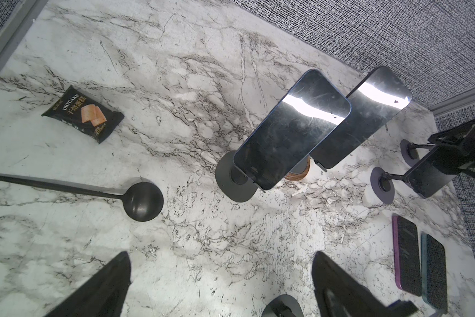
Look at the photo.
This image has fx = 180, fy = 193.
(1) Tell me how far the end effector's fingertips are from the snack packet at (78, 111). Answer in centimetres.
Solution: Approximately 25.4 cm
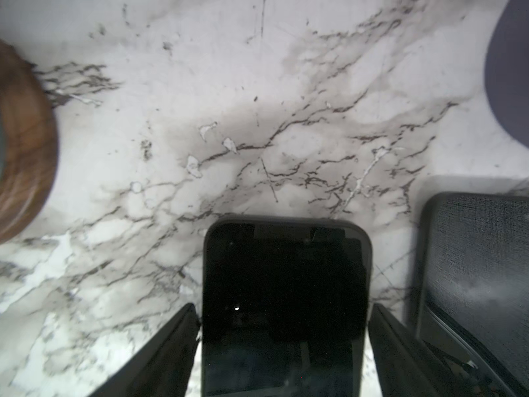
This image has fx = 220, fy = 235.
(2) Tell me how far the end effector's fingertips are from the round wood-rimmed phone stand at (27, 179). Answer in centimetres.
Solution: Approximately 12.4 cm
